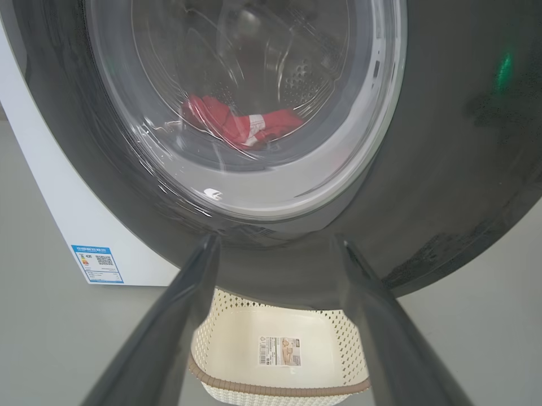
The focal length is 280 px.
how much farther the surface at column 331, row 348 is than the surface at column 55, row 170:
12.4 centimeters
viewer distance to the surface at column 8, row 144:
93.6 centimeters
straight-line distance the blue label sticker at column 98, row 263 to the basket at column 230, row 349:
29.4 centimeters
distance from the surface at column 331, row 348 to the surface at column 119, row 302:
42.5 centimeters
